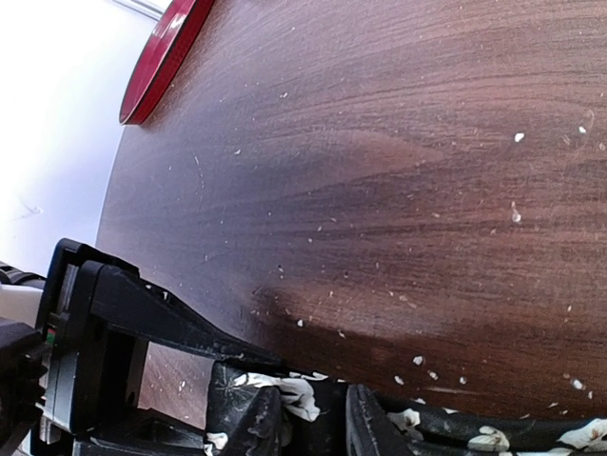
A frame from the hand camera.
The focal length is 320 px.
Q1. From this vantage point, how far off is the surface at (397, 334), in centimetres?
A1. about 10.1 centimetres

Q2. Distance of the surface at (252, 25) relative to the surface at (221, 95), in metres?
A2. about 0.070 metres

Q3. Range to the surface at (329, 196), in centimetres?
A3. about 13.6 centimetres

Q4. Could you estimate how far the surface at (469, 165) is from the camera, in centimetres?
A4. about 9.5 centimetres

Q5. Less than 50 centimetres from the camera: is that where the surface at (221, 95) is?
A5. yes

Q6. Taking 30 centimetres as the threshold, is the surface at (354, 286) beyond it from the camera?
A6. no

